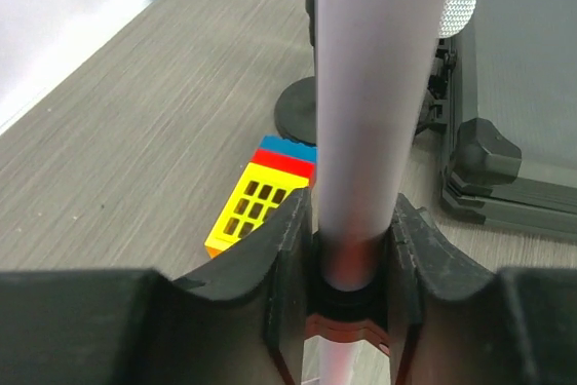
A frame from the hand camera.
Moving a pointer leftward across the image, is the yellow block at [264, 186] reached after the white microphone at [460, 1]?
yes

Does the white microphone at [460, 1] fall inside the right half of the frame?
yes

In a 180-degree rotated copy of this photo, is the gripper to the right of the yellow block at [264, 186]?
no

